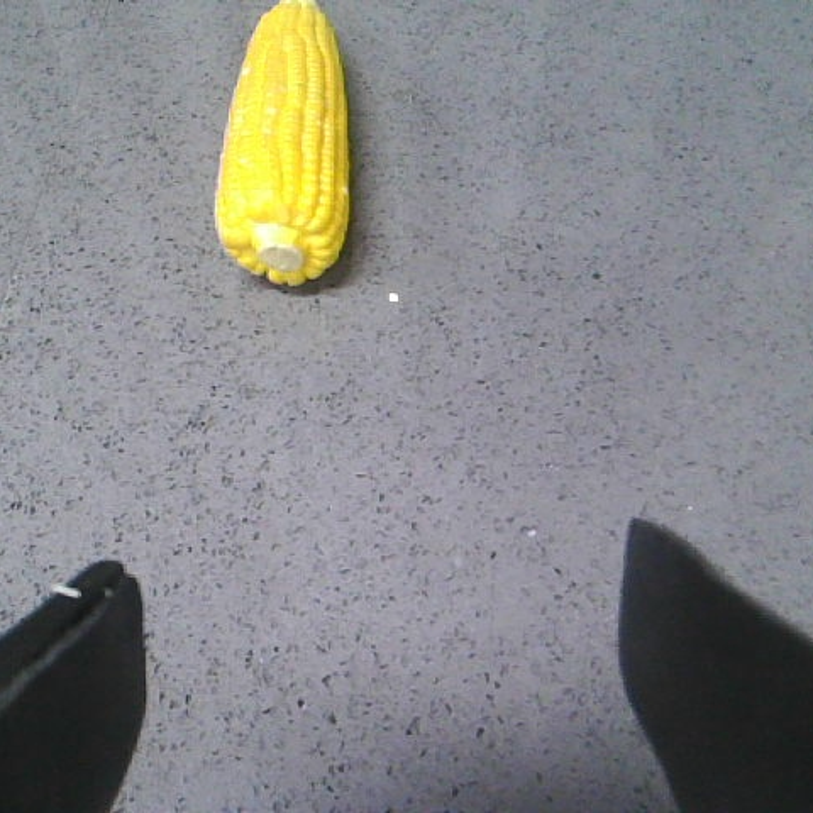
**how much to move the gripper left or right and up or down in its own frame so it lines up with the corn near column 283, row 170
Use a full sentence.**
It's 3.7 cm left and 3.8 cm up in the gripper's frame.

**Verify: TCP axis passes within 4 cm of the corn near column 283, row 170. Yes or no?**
No

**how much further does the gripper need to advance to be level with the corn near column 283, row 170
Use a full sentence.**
The axial distance from the jaws to the corn near column 283, row 170 is 21.9 cm.

